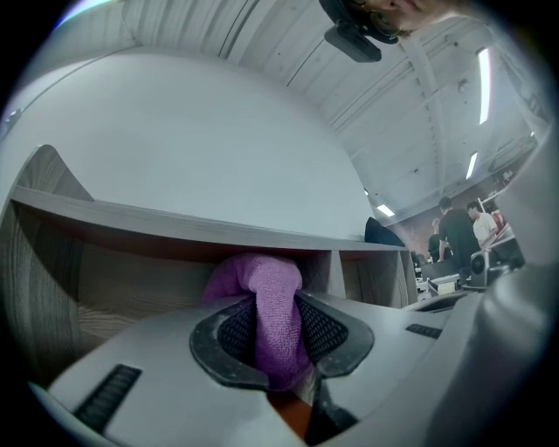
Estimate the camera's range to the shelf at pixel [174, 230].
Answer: 5.9 centimetres
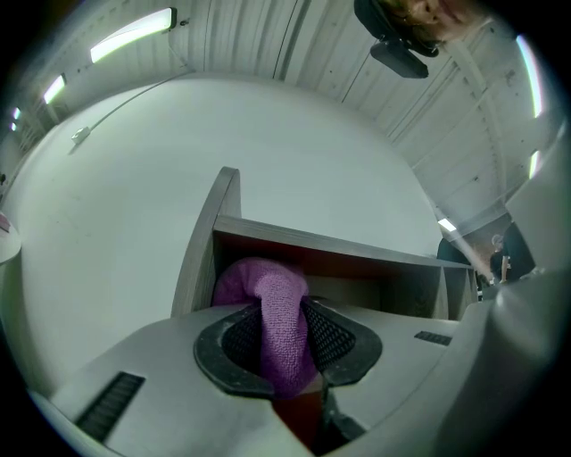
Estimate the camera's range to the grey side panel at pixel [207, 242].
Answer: 7.0 centimetres
